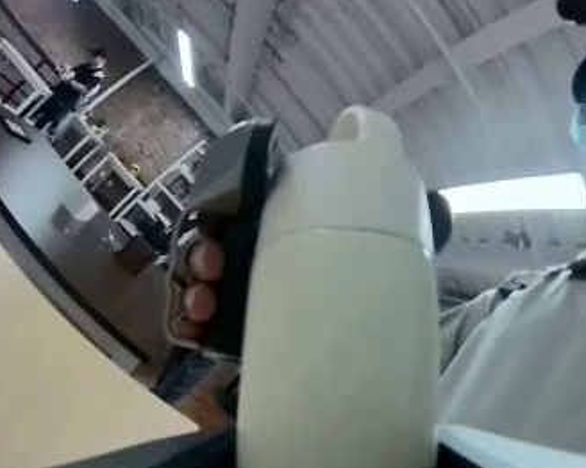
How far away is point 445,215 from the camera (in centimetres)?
9.2

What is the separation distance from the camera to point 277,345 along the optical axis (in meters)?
0.07

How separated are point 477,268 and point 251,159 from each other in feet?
9.04

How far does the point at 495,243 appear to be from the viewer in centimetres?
218.1

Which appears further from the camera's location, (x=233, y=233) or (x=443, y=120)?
(x=443, y=120)

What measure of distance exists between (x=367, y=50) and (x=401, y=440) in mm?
2635

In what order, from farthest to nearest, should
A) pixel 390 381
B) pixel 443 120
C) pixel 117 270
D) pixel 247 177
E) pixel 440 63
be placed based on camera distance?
pixel 443 120 → pixel 440 63 → pixel 117 270 → pixel 247 177 → pixel 390 381

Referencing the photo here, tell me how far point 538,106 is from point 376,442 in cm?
207.9

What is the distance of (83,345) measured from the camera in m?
0.38

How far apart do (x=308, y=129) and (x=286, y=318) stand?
390.8cm

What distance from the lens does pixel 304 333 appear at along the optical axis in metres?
0.07

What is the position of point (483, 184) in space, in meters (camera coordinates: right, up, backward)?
(1.059, 0.326, -1.333)

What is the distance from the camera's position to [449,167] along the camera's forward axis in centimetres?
221.8

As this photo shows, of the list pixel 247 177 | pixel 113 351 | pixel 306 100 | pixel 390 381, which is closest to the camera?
pixel 390 381

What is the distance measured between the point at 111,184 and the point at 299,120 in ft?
10.10

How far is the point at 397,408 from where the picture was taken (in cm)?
5.5

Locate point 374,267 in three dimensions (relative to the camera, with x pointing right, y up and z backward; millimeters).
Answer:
(23, -9, -74)

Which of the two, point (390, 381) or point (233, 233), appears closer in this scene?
point (390, 381)

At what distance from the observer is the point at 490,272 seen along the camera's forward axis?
204.5 centimetres

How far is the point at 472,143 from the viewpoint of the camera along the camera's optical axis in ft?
6.09

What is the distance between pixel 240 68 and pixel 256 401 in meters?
3.86

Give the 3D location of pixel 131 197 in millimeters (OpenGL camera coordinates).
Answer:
(-2545, 654, -4083)

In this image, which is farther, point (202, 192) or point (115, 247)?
point (115, 247)
